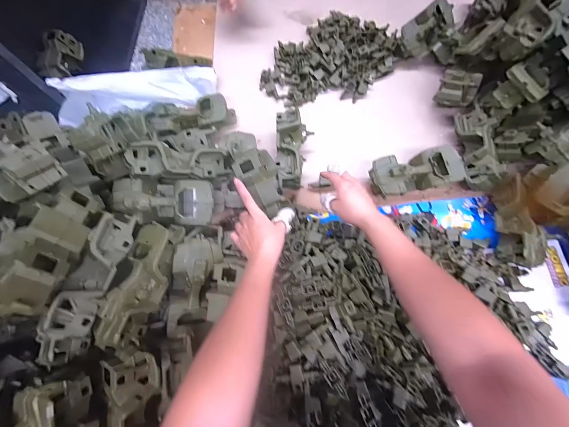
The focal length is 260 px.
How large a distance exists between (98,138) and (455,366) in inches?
20.97

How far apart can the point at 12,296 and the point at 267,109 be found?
56.6cm

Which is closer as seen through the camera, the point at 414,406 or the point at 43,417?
the point at 43,417

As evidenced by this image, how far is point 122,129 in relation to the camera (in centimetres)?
42.7

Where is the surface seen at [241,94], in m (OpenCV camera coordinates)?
(-0.108, -0.300, 0.663)

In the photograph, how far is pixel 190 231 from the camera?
47.2cm

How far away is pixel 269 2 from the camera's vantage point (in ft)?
2.579

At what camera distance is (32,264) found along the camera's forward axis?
0.294m

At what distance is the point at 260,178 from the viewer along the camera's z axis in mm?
465

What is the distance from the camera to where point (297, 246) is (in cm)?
47.9

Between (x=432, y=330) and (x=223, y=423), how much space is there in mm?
233

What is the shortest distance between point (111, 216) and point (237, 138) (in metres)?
0.281

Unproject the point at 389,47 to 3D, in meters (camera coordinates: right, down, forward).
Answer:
(0.258, -0.410, 0.656)

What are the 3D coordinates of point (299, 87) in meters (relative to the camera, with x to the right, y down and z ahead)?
(0.037, -0.309, 0.647)

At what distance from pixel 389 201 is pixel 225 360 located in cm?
44.8

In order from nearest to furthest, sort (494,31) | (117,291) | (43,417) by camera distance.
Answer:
(43,417) → (117,291) → (494,31)

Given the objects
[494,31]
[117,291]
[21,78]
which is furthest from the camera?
[494,31]

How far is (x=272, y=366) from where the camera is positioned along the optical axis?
1.406 feet

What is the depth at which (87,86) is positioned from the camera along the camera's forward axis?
480mm

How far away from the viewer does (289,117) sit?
563 millimetres

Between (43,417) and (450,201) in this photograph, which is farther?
(450,201)

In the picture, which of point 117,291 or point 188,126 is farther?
point 188,126

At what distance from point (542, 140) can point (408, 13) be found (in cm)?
60.3
